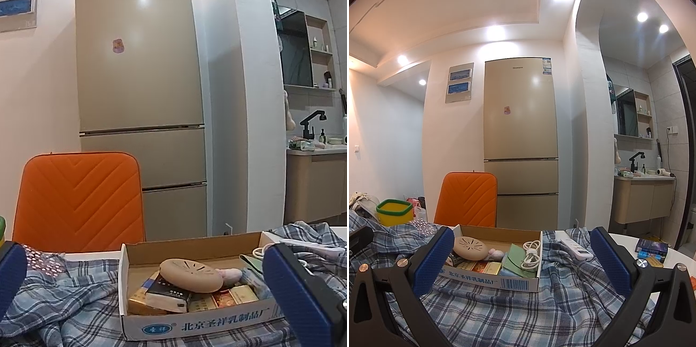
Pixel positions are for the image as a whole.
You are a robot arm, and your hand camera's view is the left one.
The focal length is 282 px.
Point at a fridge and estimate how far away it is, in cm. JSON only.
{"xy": [140, 95], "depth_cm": 113.4}
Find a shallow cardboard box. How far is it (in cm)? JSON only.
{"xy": [189, 328], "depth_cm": 26.6}
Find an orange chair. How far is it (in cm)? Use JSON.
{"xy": [80, 203], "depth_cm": 72.0}
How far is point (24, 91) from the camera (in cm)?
154.9
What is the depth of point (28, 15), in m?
1.492
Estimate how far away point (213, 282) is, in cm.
30.6
